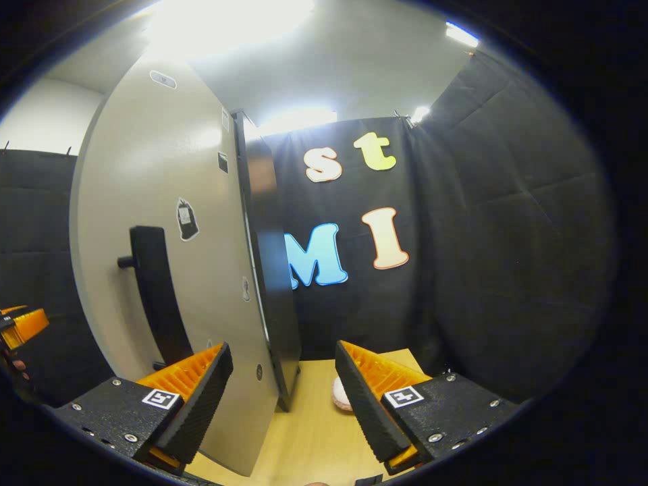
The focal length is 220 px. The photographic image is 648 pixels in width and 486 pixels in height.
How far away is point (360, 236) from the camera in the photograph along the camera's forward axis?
0.889 m

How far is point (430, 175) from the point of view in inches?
33.59

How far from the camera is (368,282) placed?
85.6 centimetres

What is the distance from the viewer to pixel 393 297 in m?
0.844

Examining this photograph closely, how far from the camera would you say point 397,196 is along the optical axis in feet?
2.989

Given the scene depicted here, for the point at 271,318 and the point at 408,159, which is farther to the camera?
the point at 408,159

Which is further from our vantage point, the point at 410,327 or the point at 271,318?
the point at 410,327

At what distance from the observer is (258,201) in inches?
14.68

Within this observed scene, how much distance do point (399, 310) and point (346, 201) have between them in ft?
1.859

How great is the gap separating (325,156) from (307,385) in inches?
41.92

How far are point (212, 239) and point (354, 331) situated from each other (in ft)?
2.553

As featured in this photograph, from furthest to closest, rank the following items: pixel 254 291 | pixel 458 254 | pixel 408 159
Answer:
1. pixel 408 159
2. pixel 458 254
3. pixel 254 291

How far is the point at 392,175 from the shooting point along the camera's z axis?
927 mm

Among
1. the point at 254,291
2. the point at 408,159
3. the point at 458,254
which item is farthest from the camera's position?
the point at 408,159

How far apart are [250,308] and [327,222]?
0.650 m

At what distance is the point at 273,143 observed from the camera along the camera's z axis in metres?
0.976

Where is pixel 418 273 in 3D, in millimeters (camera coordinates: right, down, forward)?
(409, 142, 854)

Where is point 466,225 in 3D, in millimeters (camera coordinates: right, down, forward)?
(562, -78, 711)

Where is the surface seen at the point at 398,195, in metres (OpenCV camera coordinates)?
(0.341, -0.238, 0.911)

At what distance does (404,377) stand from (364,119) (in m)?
1.233

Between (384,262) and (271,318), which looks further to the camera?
(384,262)

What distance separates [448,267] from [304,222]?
2.123ft

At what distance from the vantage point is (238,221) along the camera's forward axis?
31.0 centimetres
